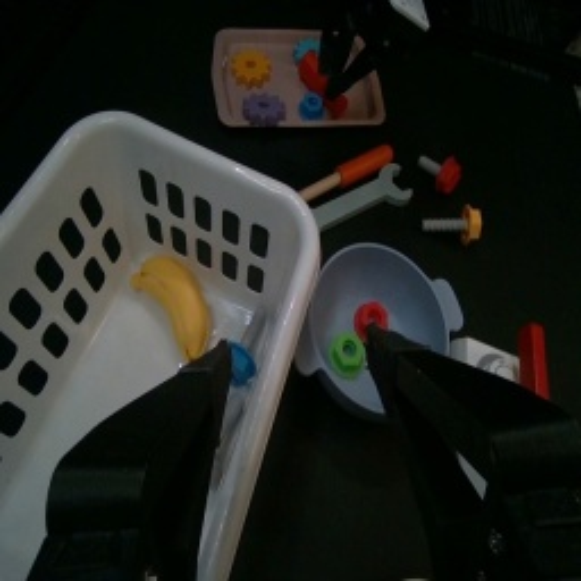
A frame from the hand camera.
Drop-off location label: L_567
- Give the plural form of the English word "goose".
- Geese
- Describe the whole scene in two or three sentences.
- A white plastic basket with rows of slots in its sides sits on a dark surface, holding a banana and a few other items. Beside it are a grey-blue bowl with red and green nuts, a toy wrench, another tool and two toy bolts. At the top, a small pinkish tray holds colourful gears and other toy parts, with a black gripper reaching over it.
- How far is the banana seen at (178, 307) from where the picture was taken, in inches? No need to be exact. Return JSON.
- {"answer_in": 13}
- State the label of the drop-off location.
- L_567
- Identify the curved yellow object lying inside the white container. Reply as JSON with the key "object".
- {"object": "banana"}
